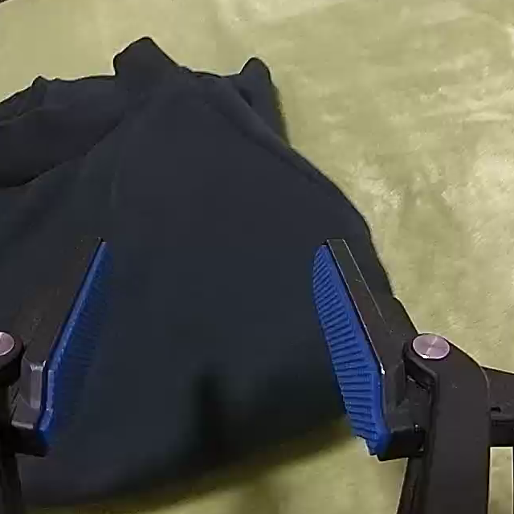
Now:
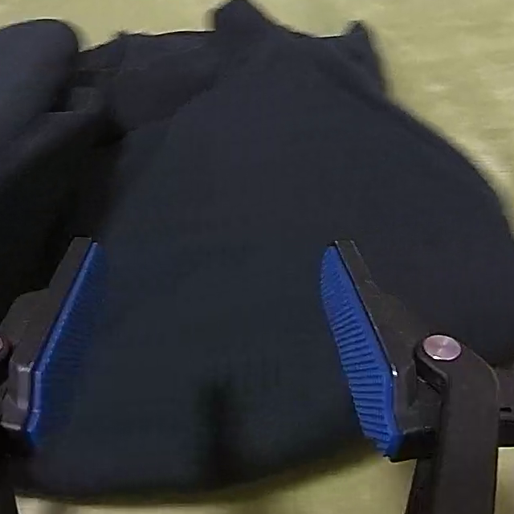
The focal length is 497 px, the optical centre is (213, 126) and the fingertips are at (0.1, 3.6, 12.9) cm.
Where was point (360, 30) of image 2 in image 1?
[259, 67]
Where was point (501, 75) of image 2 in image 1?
[399, 101]
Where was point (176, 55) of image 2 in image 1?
[88, 99]
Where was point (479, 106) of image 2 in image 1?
[374, 133]
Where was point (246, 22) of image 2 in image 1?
[149, 65]
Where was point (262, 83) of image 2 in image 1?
[163, 122]
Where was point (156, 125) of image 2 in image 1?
[71, 164]
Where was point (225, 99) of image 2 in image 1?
[126, 141]
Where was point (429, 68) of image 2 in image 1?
[327, 99]
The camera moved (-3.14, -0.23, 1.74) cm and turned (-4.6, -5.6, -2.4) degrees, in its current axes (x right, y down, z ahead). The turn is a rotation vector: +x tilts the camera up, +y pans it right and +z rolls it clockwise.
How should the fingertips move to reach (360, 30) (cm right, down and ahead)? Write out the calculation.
Match in image 1: (259, 67)
Lens distortion: too large to triangulate
Estimated depth ≈ 31.7 cm
Right of the camera ≈ 9.8 cm
Down from the camera ≈ -6.4 cm
Offset = (right, down, depth) - fingertips = (9.8, -6.4, 31.7) - (0.1, 3.6, 12.9) = (9.7, -10.0, 18.8) cm
Between the fingers? no
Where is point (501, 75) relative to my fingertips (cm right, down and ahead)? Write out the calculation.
Match in image 1: (399, 101)
Lens distortion: too large to triangulate
Estimated depth ≈ 27.8 cm
Right of the camera ≈ 18.4 cm
Down from the camera ≈ -3.3 cm
Offset = (right, down, depth) - fingertips = (18.4, -3.3, 27.8) - (0.1, 3.6, 12.9) = (18.3, -6.9, 14.9) cm
Between the fingers? no
